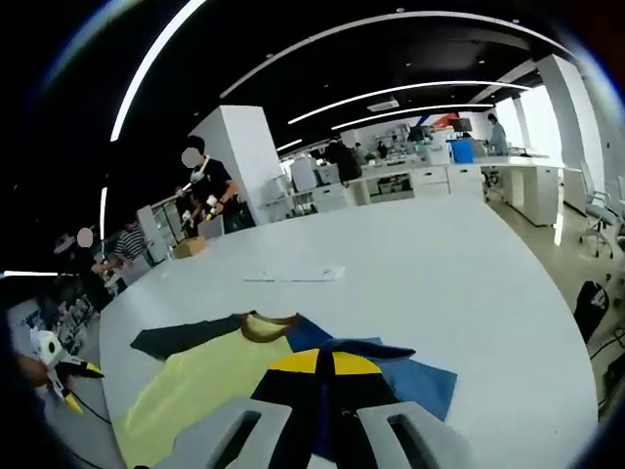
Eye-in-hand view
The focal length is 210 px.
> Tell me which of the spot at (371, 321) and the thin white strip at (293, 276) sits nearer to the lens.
The spot at (371, 321).
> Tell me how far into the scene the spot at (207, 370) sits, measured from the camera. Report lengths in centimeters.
27.2 cm.
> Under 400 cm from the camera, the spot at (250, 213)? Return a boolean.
True
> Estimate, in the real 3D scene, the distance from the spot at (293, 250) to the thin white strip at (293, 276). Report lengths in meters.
0.187 m.
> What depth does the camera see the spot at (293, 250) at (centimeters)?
69.3 cm.
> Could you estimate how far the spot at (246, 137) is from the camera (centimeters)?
288.8 cm.
